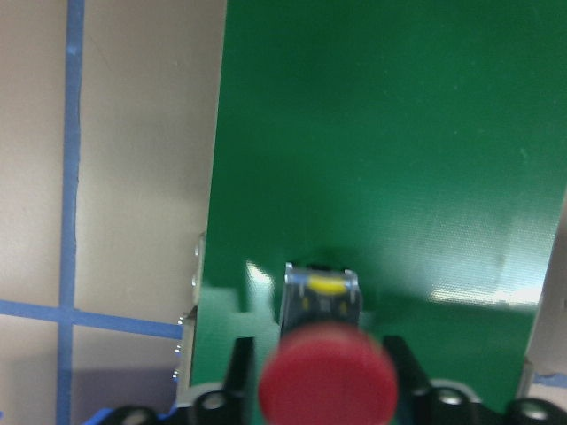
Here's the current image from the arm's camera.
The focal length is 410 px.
Range to pixel column 117, row 83 in centimetres? 23.9
which is nearer, pixel column 176, row 342 or pixel column 370, row 202 pixel column 370, row 202
how far between pixel column 539, row 297 and pixel column 435, row 14
(in centimetres) 12.7
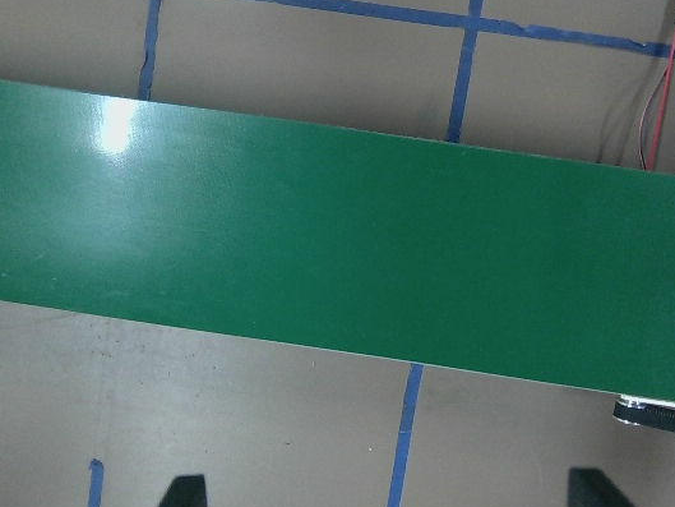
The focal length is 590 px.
Range to pixel column 1, row 392 in centimetres? 49.0
which is nearer, pixel column 334, row 505 or pixel column 445, row 316 pixel column 445, row 316
how far between pixel column 596, row 491 and pixel column 232, row 170
(in centimetres) 31.6
